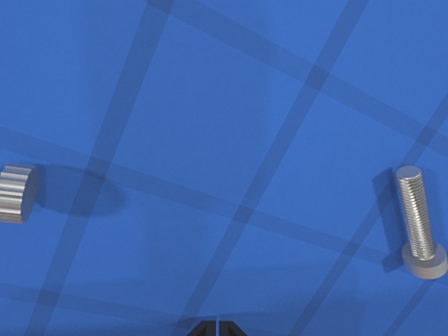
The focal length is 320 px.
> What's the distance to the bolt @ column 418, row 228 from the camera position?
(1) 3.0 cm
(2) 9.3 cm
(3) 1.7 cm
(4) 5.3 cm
2
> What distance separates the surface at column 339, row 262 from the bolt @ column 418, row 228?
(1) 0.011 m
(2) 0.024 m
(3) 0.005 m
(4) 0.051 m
2
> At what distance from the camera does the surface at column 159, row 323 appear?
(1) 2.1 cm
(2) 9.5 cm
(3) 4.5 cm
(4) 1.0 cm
2
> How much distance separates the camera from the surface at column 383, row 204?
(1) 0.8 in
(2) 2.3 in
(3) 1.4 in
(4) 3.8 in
4
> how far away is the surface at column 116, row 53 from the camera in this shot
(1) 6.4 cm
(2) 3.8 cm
1
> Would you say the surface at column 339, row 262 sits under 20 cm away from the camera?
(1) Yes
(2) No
1
